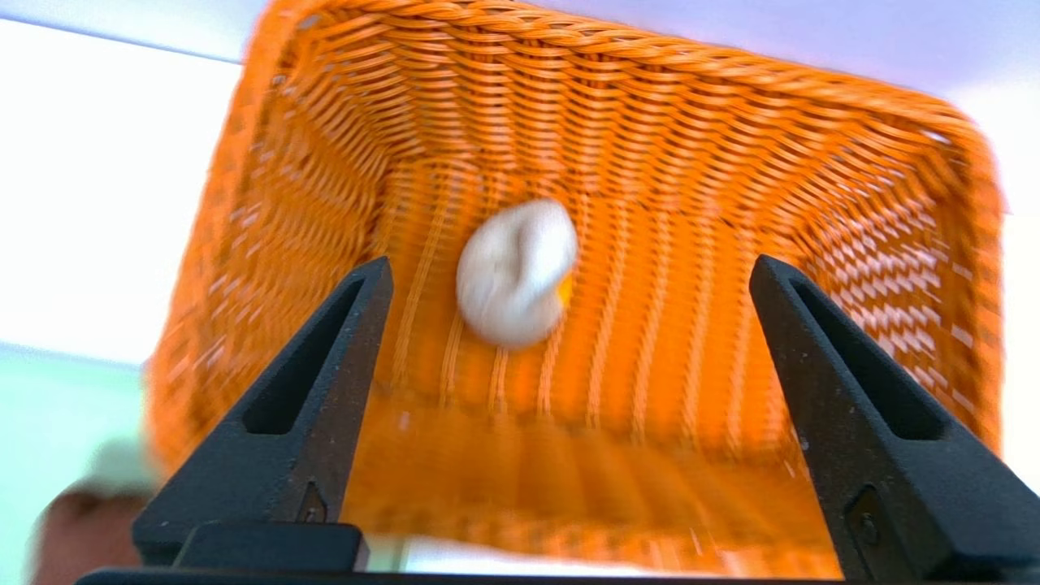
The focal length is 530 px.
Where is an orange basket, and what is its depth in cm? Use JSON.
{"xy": [597, 445], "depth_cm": 23.5}
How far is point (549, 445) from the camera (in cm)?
22.8
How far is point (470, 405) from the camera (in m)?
0.248
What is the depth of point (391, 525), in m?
0.169
